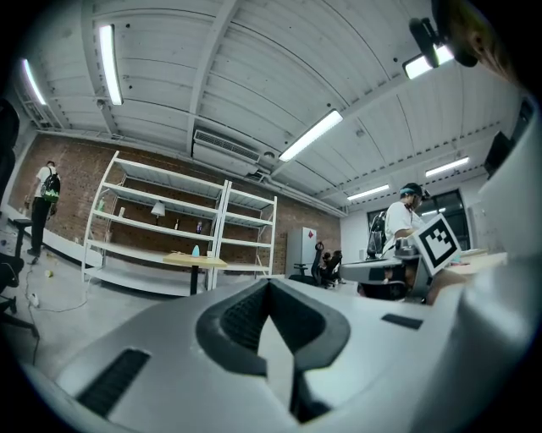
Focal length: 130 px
What distance separates the table at (195, 261) from the camera in m? Return JSON.
Answer: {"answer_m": 1.05}
Say how far the table at (195, 261) is from the spot at (319, 151). Answer in m. Return JSON.
Answer: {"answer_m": 2.81}
what is distance of the spot at (318, 243) to the camera
Answer in m. Return JSON.
Answer: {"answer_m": 2.31}
distance from camera to the spot at (329, 218) in m? Return JSON.
Answer: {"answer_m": 4.81}
What's the camera's distance to the spot at (319, 151) in m? Return JSON.
Answer: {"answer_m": 2.39}
Not the pixel distance, the real one: how far is the spot at (351, 183) from the spot at (318, 243) in m? Return JSON.
Answer: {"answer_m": 2.16}
